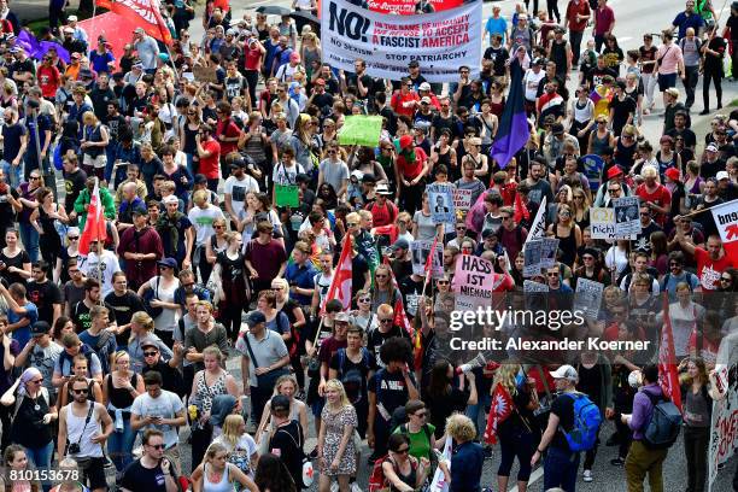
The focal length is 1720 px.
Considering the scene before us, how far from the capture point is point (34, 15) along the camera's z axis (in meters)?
38.1

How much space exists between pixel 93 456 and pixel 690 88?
1559 centimetres

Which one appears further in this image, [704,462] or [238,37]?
[238,37]

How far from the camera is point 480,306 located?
16.5 m

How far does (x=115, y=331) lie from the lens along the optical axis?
645 inches

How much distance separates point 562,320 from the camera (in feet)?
53.5

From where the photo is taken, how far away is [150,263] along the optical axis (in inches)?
727

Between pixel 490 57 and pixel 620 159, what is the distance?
6455 millimetres

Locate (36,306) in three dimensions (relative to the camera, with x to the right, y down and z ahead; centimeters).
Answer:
(-336, 62, 1734)

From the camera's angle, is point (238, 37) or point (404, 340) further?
point (238, 37)

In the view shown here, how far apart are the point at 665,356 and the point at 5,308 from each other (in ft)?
21.2

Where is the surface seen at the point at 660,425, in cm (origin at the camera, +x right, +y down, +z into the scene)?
(240, 147, 1413)

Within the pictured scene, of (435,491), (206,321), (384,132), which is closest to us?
(435,491)

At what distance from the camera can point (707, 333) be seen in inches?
635

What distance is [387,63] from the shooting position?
25469mm

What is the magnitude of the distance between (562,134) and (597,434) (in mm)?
7462

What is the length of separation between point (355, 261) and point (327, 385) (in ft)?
10.4

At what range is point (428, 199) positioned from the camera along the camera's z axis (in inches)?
750

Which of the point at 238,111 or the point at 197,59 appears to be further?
the point at 197,59

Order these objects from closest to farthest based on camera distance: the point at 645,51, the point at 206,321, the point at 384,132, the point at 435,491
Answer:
the point at 435,491 → the point at 206,321 → the point at 384,132 → the point at 645,51

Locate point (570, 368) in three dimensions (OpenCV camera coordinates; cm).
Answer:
(169, 103, 1440)

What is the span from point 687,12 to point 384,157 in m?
9.13

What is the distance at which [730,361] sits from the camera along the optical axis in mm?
14562
